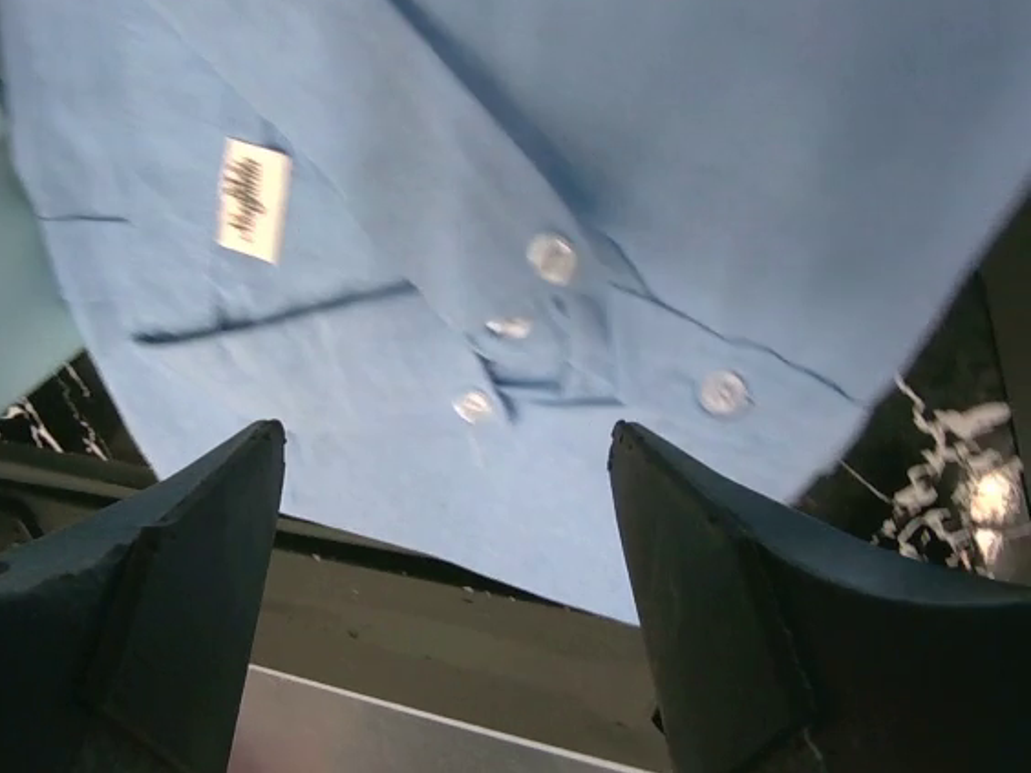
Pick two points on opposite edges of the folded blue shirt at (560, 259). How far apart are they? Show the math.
Real span ≈ 25.4 cm
Edge pixels: (52, 259), (978, 259)
Apparent span = 978 - 52 = 926 px
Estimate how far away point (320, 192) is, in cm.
18.8
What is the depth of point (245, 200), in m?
0.20
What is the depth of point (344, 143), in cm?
17.6
